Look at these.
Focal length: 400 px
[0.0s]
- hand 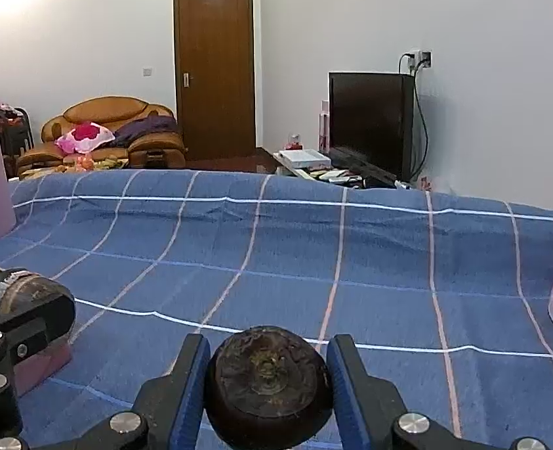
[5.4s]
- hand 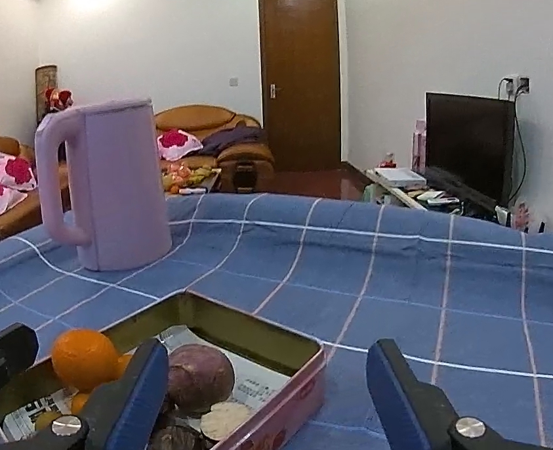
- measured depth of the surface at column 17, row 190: 238 cm
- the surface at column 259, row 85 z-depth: 421 cm
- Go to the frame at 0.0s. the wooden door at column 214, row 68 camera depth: 417 cm
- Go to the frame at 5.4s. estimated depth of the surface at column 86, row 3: 370 cm
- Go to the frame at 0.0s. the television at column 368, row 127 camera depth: 179 cm
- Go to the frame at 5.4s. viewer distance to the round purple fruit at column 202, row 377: 24 cm
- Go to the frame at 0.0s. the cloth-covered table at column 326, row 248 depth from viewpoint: 39 cm
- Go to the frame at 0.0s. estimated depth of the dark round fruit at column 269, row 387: 10 cm
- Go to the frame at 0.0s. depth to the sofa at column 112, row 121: 361 cm
